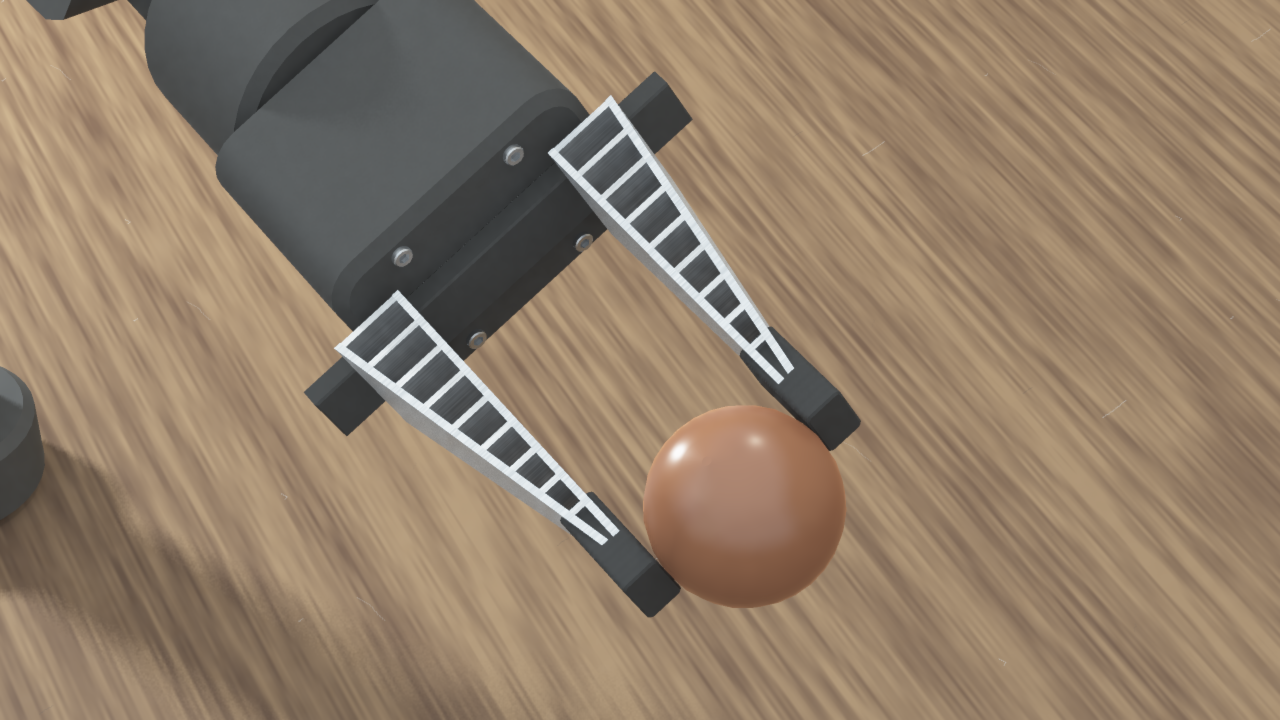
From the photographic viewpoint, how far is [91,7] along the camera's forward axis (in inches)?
32.33

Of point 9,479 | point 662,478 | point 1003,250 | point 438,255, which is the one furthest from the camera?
point 1003,250

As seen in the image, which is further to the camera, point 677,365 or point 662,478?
point 677,365

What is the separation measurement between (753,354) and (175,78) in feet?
0.594

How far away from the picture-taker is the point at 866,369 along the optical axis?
128.9 cm

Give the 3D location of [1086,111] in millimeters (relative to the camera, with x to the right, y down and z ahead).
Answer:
(205, -114, 1432)

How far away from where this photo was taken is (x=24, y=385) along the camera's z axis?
4.086ft

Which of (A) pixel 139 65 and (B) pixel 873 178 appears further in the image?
(A) pixel 139 65

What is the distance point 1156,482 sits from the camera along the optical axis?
1229mm

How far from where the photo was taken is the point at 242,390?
50.79 inches

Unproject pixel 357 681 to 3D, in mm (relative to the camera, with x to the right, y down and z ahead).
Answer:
(-104, 119, 1154)

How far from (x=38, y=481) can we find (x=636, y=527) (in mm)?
240

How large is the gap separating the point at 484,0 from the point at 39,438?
1.263 ft

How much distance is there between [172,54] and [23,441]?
490 millimetres

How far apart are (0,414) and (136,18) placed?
1.137ft

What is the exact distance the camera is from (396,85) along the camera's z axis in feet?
2.363

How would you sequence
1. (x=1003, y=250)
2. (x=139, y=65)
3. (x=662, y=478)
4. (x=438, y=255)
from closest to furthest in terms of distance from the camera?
(x=662, y=478) < (x=438, y=255) < (x=1003, y=250) < (x=139, y=65)

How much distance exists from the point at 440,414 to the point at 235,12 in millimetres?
121

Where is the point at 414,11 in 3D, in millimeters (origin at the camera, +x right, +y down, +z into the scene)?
(-53, -81, 729)

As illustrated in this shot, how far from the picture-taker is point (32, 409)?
123.4cm

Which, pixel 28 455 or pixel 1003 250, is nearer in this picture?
pixel 28 455

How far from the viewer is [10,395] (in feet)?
4.055

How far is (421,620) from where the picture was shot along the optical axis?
1.179 metres
